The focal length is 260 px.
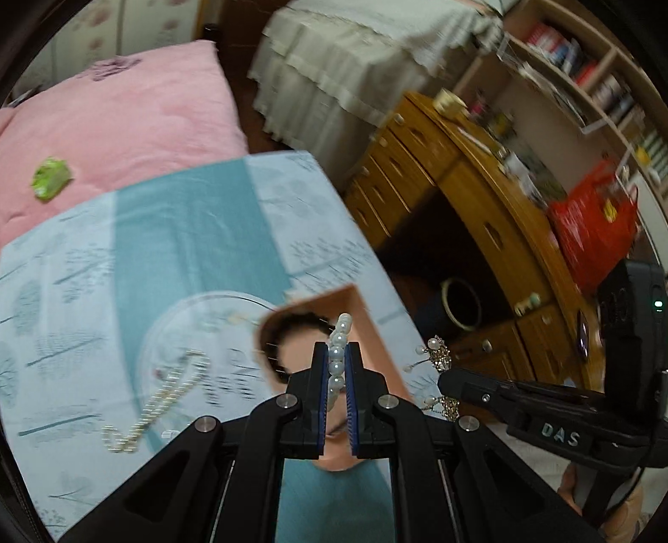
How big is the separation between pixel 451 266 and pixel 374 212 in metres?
0.463

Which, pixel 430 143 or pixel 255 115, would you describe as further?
pixel 255 115

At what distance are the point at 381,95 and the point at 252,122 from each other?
1.037 metres

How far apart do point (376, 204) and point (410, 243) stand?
0.776ft

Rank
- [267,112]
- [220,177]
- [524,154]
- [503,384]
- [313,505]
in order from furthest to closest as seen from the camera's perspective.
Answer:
[267,112], [524,154], [220,177], [313,505], [503,384]

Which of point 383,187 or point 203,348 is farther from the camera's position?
point 383,187

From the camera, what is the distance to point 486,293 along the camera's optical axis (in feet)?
3.369

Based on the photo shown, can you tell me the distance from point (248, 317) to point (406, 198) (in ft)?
2.643

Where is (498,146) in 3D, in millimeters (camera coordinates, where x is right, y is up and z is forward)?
(708, 550, 869)

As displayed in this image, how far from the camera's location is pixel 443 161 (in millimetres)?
737

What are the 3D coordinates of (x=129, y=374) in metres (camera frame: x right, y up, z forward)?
(-0.227, -0.110, 0.206)

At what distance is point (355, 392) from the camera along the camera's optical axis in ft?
0.287

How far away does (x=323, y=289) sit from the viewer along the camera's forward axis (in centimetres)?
34.1

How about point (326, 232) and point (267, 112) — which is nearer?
point (326, 232)

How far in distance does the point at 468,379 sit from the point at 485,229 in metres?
0.675

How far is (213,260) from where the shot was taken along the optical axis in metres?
0.308

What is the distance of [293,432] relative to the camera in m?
0.065

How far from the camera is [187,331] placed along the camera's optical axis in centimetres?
25.6

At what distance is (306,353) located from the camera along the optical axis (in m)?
0.290

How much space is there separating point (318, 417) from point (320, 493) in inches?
9.64

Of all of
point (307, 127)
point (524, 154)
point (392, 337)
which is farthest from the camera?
point (307, 127)

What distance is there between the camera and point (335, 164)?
45.11 inches

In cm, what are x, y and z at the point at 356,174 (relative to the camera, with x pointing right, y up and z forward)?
(10.3, 45.0, 115.0)
